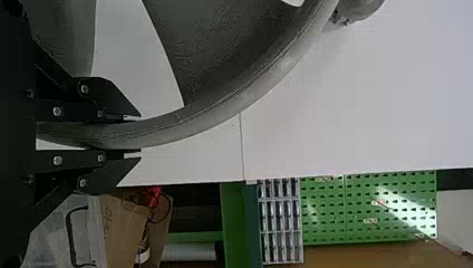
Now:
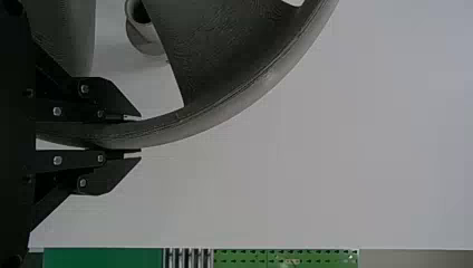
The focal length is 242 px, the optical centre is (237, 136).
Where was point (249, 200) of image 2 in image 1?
[416, 131]
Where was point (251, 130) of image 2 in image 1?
[415, 73]
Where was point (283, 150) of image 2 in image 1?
[444, 87]
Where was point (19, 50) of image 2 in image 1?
on the gripper
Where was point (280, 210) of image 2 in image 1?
[443, 137]
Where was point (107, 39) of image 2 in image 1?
hidden
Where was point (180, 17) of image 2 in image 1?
moved
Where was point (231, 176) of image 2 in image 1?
[401, 113]
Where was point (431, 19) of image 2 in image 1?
out of view
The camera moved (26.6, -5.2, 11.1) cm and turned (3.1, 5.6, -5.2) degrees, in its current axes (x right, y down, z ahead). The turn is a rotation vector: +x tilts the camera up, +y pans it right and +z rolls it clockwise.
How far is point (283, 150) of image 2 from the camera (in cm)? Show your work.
In image 1: (444, 87)
Lens distortion: small
With the camera's turn undone = (444, 87) rotated by (-3.1, -5.6, 5.2) degrees = (408, 120)
Shift in x = 408 - 283 = 125 px
Pixels from centre = 408 - 237 = 171 px
Depth = (focal length * move right - pixels from centre * move ahead) / shift = (242 * 26.6 - 171 * 11.1) / 125 = (6437.2 - 1898.1) / 125 = 4539.1 / 125 = 36.3 cm
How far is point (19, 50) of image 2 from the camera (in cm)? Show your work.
In image 1: it moves with the camera, so can't triangulate
Estimated depth ≈ 7.4 cm
